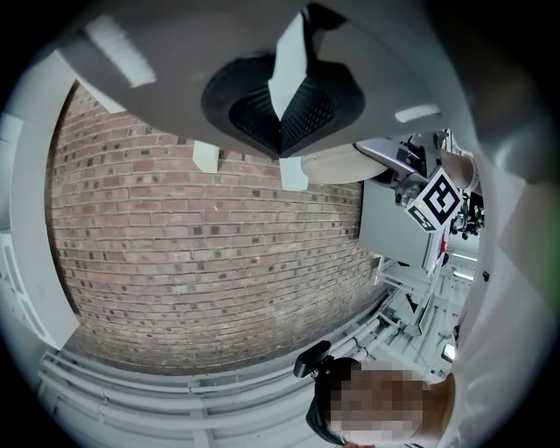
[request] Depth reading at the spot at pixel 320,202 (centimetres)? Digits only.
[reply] 81.1
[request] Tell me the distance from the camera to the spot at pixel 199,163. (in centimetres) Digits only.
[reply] 37.9
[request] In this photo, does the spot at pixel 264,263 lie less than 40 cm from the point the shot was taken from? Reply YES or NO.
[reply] NO.
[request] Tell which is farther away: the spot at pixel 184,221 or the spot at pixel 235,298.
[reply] spot at pixel 235,298
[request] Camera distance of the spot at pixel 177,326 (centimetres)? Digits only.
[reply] 53.5
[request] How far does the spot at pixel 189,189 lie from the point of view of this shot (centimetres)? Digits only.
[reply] 50.4
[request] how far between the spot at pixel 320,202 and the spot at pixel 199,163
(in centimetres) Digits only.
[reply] 68.6
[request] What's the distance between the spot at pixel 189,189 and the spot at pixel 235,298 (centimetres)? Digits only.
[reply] 61.1
